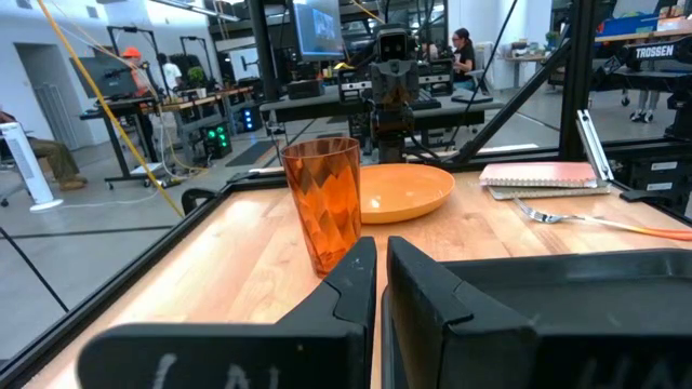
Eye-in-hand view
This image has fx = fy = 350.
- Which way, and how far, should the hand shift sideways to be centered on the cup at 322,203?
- Something like 3.9 cm left.
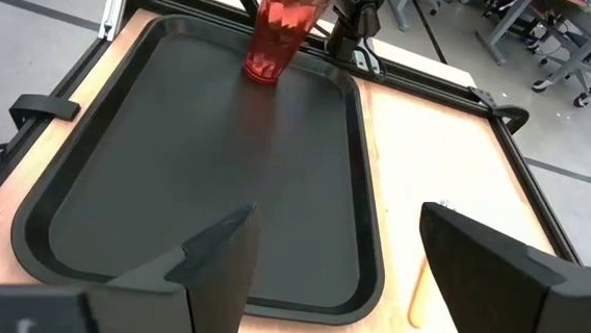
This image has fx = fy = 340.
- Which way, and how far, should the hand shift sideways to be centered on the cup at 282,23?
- Something like 4.3 cm left.
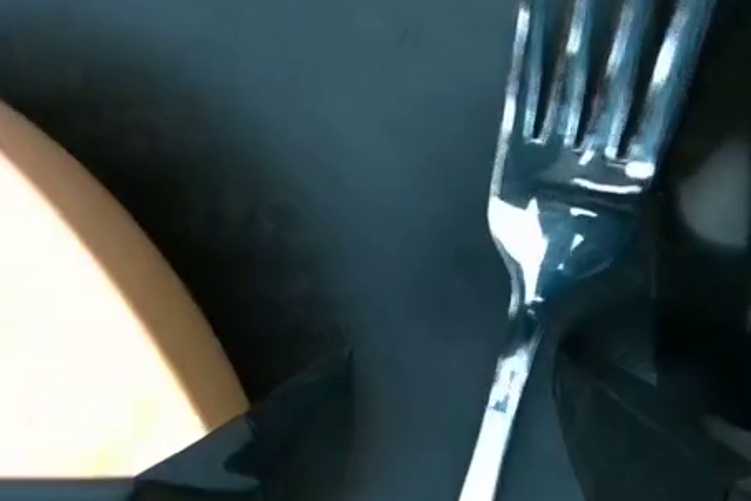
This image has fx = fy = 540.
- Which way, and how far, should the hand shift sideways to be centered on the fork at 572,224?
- Something like 1.9 cm right.
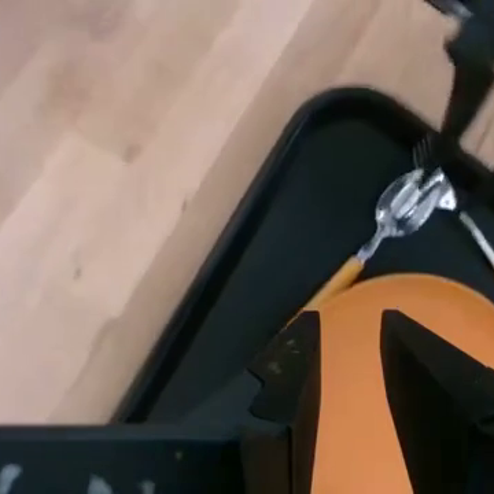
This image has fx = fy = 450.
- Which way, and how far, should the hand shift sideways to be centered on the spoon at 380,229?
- Something like 4.5 cm right.
